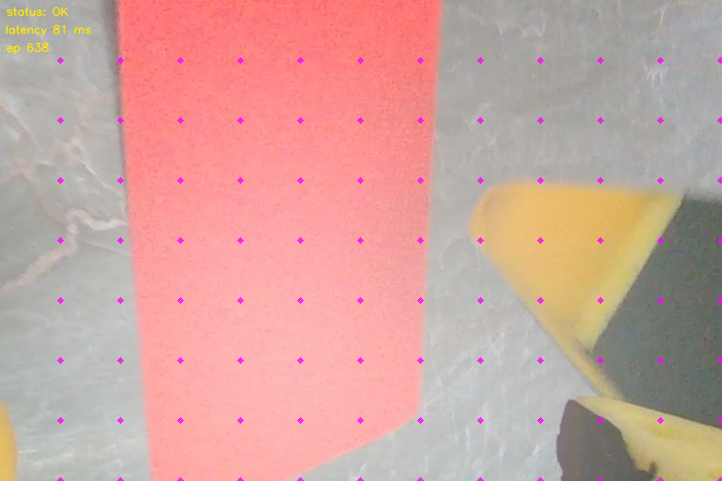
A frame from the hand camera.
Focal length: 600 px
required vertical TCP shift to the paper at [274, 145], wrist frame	up: 1.9cm
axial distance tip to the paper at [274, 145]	7.7cm
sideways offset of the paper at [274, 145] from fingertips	left: 0.2cm
